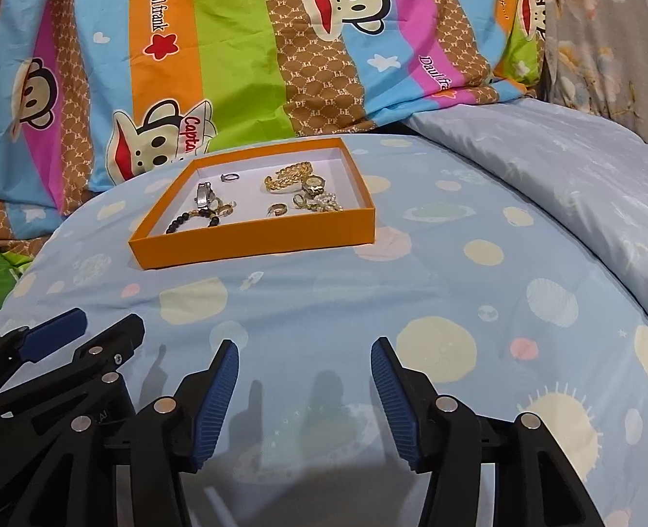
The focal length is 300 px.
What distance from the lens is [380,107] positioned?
473 mm

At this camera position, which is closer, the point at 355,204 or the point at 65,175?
the point at 355,204

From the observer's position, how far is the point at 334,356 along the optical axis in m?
0.159

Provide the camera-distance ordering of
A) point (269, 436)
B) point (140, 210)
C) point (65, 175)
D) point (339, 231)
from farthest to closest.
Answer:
point (65, 175), point (140, 210), point (339, 231), point (269, 436)

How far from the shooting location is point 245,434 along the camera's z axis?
0.125m

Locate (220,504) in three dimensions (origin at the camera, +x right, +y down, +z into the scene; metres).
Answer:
(-0.044, 0.108, 0.096)

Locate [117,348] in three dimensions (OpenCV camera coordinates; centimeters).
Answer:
(-9.4, 3.8, 11.0)

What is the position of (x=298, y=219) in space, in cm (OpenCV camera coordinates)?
(-1.9, -3.2, 21.7)

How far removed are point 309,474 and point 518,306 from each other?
0.535 ft

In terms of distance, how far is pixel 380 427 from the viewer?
12.5 centimetres

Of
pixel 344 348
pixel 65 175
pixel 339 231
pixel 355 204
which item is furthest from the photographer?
pixel 65 175

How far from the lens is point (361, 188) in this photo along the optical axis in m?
0.261

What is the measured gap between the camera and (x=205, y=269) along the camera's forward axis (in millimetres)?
226

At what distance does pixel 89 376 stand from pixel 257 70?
533mm

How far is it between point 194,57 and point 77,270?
16.97 inches

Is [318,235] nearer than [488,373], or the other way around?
[488,373]

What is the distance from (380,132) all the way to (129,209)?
0.433 metres

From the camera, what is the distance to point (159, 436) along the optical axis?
0.058 meters

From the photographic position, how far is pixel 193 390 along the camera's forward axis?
0.262 feet

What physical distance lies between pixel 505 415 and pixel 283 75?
57.1cm

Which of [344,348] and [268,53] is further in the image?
[268,53]

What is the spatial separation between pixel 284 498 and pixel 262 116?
0.522 metres

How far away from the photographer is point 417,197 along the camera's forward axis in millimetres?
292
